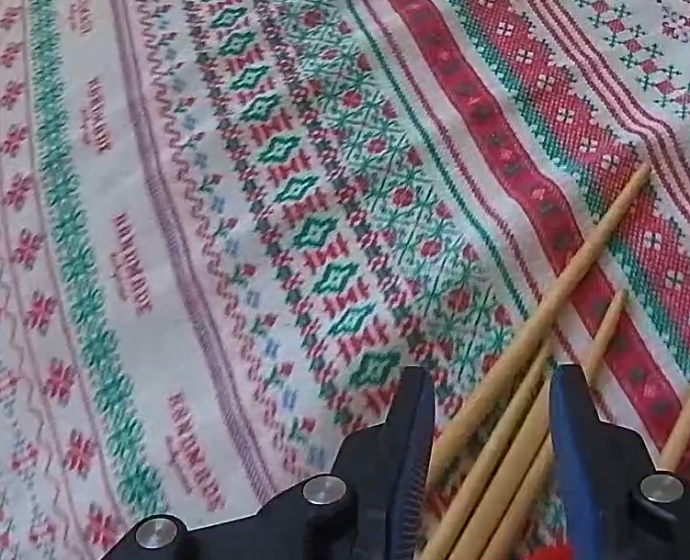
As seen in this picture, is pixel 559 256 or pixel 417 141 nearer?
pixel 559 256

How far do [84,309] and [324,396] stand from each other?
0.10m

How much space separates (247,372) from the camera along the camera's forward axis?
0.18m

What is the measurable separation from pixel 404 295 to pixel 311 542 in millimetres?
106

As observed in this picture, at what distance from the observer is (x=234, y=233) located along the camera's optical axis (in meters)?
0.19

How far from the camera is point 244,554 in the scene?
74 millimetres

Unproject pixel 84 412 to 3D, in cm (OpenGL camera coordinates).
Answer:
(-9.9, -4.9, -19.2)

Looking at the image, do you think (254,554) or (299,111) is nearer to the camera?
(254,554)

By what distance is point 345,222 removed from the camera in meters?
0.19

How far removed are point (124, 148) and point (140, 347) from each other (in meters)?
0.08

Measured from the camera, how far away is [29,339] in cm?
20.4

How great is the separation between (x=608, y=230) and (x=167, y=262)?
0.493ft

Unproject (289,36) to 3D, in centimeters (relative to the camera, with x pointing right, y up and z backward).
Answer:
(-2.6, 9.4, -20.9)

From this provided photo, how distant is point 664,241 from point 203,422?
0.16 metres

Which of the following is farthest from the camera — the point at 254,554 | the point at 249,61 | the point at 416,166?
the point at 249,61

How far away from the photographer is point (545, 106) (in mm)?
181

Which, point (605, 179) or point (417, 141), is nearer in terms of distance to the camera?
point (605, 179)

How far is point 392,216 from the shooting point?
0.601 ft

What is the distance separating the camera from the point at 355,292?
17.8 cm

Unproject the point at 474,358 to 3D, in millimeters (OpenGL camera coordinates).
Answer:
(38, -24, -165)

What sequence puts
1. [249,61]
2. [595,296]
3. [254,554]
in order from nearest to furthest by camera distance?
[254,554], [595,296], [249,61]

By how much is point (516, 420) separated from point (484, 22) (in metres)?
0.14

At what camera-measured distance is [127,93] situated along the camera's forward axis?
220mm
